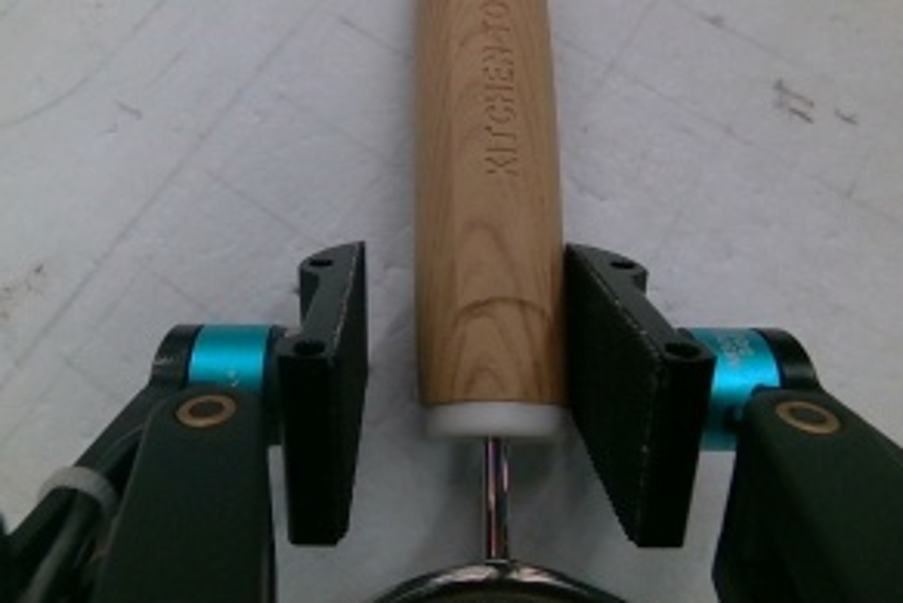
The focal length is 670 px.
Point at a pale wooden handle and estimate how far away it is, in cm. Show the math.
Location: (487, 103)
Opposite edges: (419, 153), (555, 153)
Span in the image = 555 - 419 = 136 px
Physical span ≈ 1.9 cm
Distance from the camera = focal length · physical span / span in the image = 670 · 1.9 / 136 = 9.4 cm
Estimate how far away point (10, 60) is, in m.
0.13
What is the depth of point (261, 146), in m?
0.12
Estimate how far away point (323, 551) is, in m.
0.10
